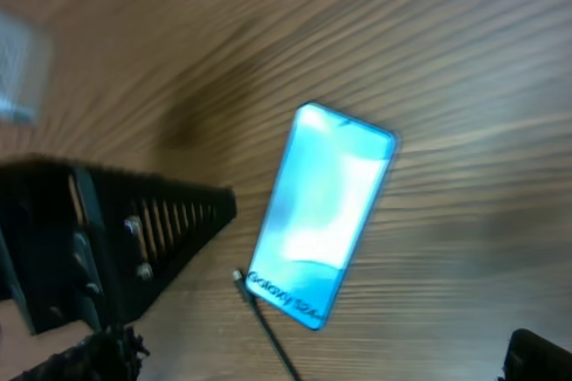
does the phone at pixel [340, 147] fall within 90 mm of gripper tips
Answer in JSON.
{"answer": false}

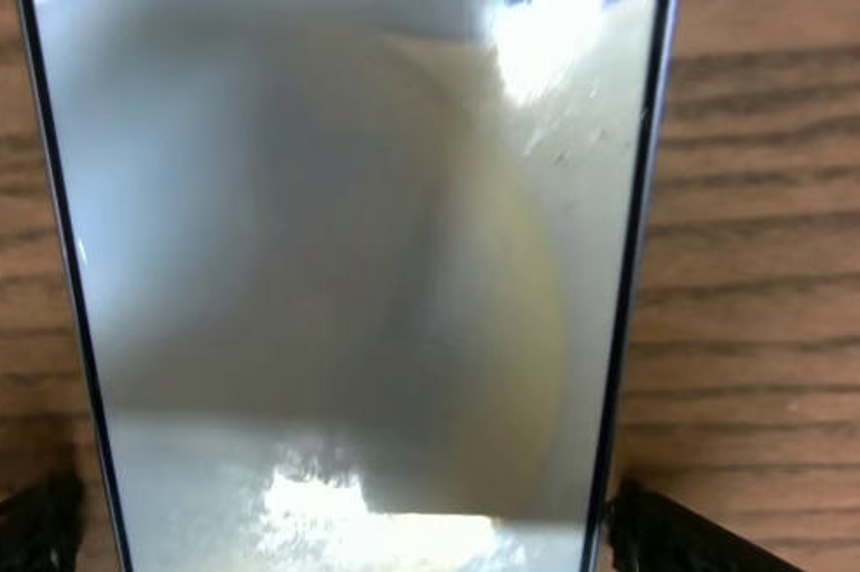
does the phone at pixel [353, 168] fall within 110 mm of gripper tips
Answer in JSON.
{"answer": true}

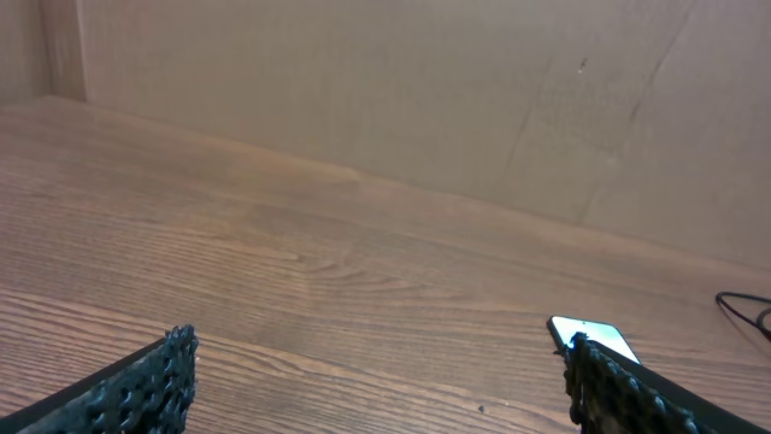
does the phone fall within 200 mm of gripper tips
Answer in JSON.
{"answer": false}

